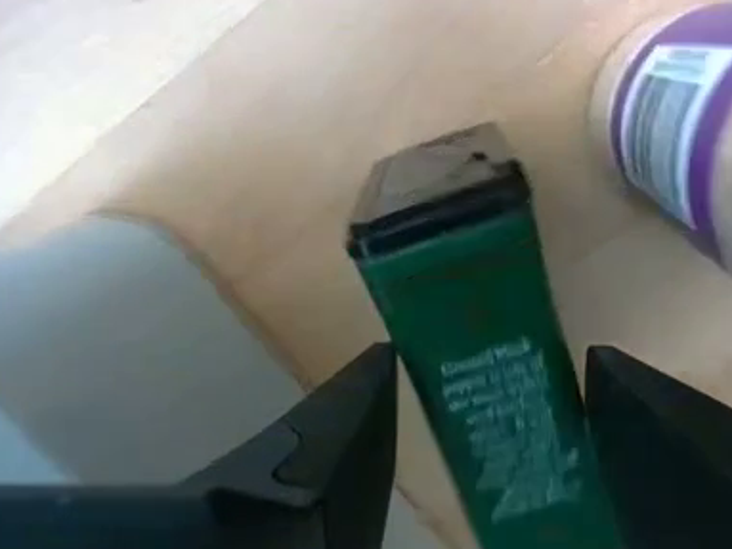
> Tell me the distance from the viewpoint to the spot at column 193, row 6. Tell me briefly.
Close to 14.3 centimetres.
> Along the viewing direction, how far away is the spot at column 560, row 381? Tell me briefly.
That's 10.0 centimetres.
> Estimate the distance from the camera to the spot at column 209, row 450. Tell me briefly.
Depth: 11.7 centimetres.
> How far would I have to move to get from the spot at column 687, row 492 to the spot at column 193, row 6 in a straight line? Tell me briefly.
The distance is about 13.7 centimetres.
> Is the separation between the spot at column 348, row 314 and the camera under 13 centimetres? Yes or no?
No
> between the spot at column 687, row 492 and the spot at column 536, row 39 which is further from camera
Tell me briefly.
That would be the spot at column 536, row 39.
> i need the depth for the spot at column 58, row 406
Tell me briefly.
9.5 centimetres, roughly.
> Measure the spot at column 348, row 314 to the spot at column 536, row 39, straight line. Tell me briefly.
Just about 8.3 centimetres.
